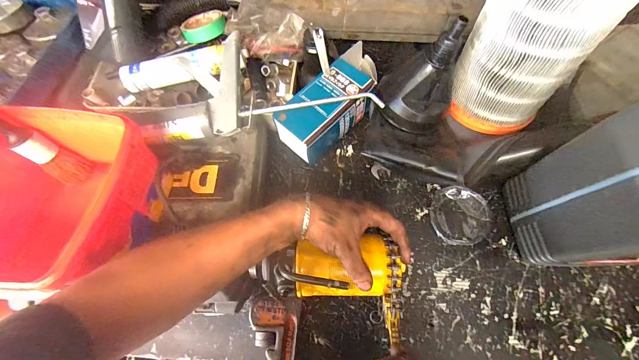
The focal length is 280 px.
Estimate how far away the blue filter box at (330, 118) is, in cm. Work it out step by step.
Opposite edges: (286, 145), (374, 63)
Physical size ≈ 21.6 cm
Apparent size = √((374 − 286)² + (145 − 63)²) = 120 px
Depth = focal length × physical size ÷ apparent size = 280 × 21.6 ÷ 120 = 50.4 cm
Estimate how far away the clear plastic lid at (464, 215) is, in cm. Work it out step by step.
Opposite edges: (429, 214), (491, 214)
Physical size ≈ 10.3 cm
Apparent size = 491 − 429 = 62 px
Depth = focal length × physical size ÷ apparent size = 280 × 10.3 ÷ 62 = 46.5 cm
